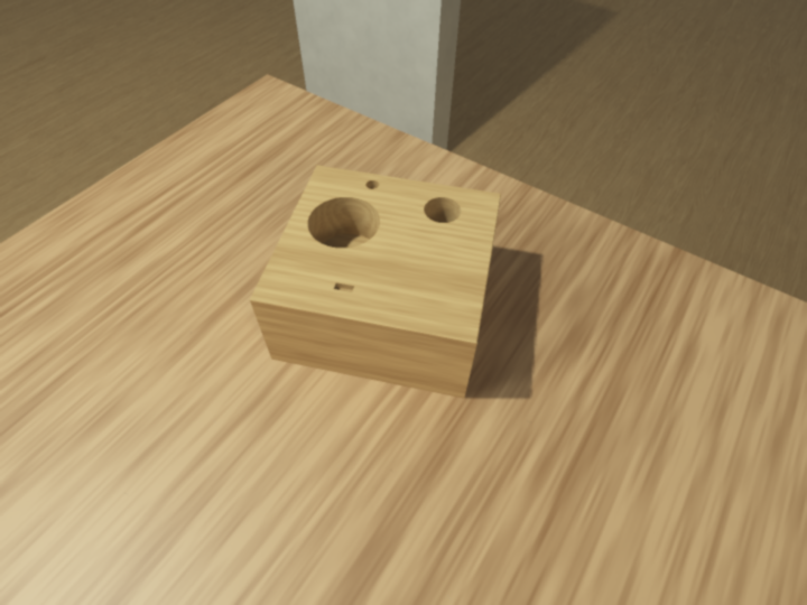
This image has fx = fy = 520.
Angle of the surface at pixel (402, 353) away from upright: 0°
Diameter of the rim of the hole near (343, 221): 2 in
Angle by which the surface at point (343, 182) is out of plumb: 90°
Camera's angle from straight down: 37°
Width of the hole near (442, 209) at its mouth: 1 in
